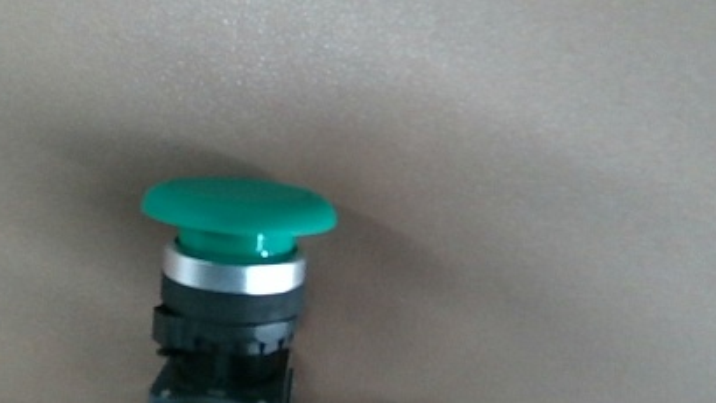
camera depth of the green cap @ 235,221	12 cm
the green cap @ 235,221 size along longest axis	3 cm
